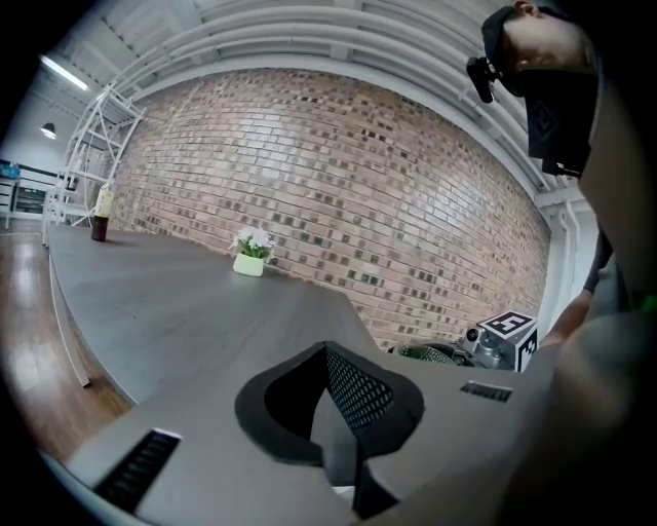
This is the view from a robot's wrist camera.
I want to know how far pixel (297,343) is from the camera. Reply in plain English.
The z-distance from the camera to pixel (297,343) is 11.1 inches.
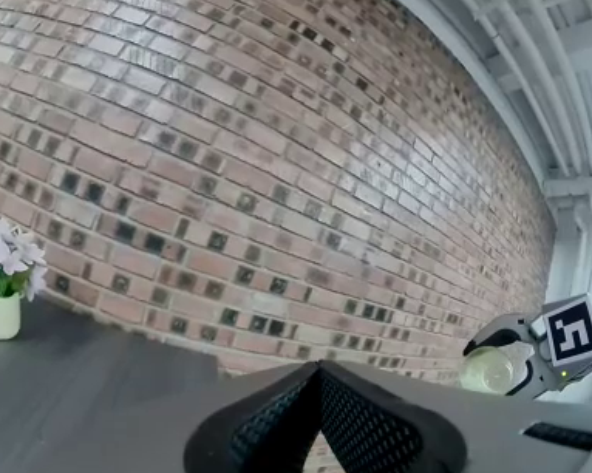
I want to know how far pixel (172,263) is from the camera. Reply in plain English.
The z-distance from the camera to pixel (172,263) is 21.7 inches.
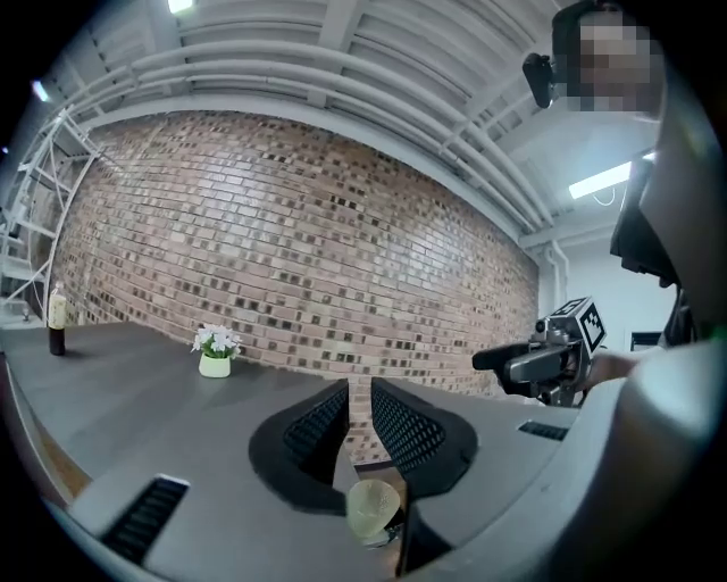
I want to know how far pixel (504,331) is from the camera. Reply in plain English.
The z-distance from the camera to pixel (504,331) is 60.1 inches.
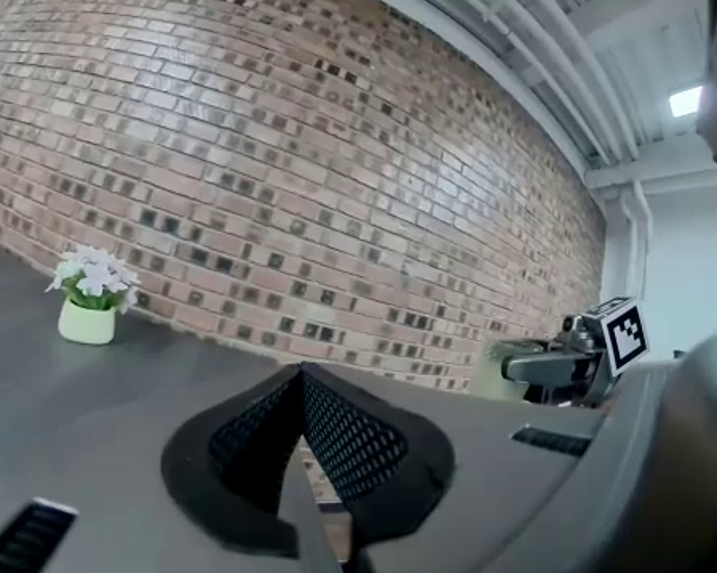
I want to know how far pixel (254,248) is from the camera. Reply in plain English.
The z-distance from the camera to pixel (254,248) is 25.8 inches.
